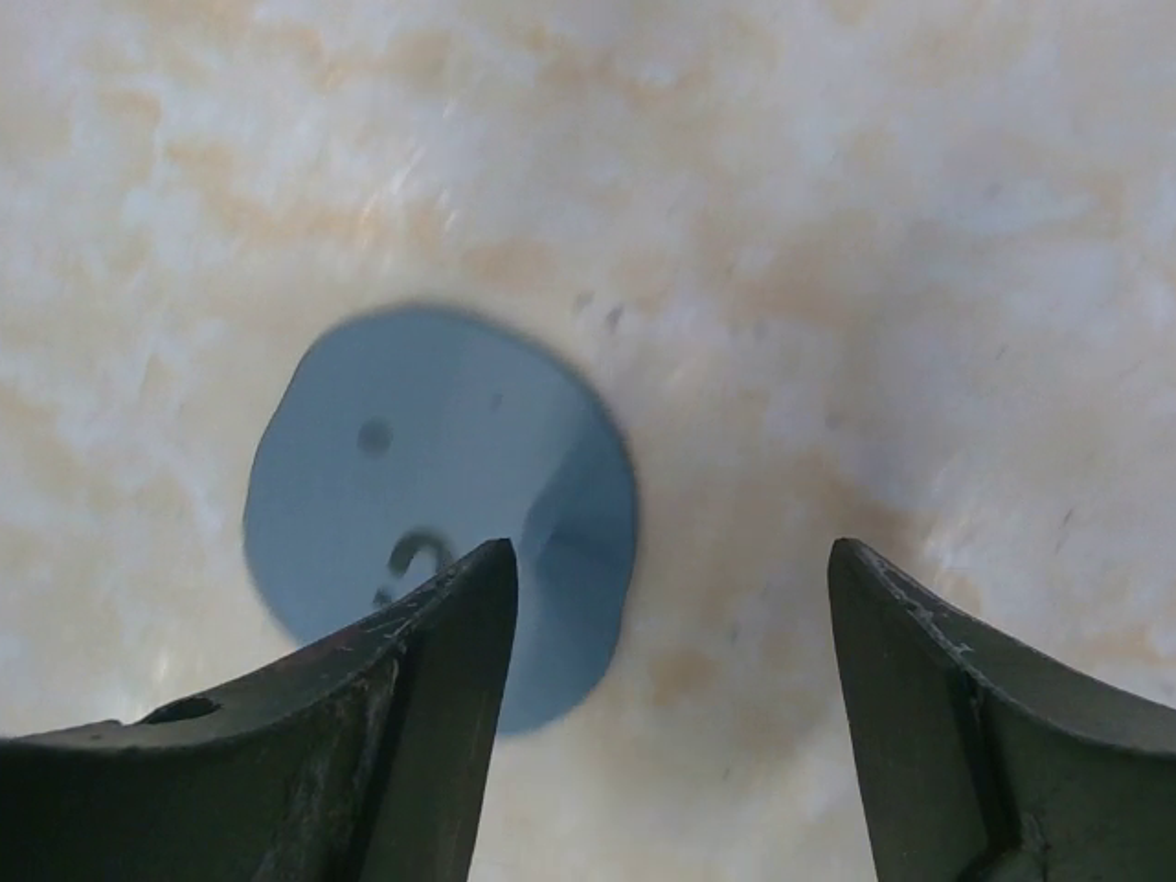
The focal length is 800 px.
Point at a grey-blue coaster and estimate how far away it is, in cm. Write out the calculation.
Position in the image: (441, 441)
Endpoints: (268, 426), (627, 587)
Span in pixels = sqrt((627 - 268)**2 + (587 - 426)**2) = 393 px
Real span ~ 8.2 cm
Depth = focal length * real span / span in pixels = 800 * 8.2 / 393 = 16.7 cm
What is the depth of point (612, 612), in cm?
16.3
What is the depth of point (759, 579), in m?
0.159
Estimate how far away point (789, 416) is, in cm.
15.4
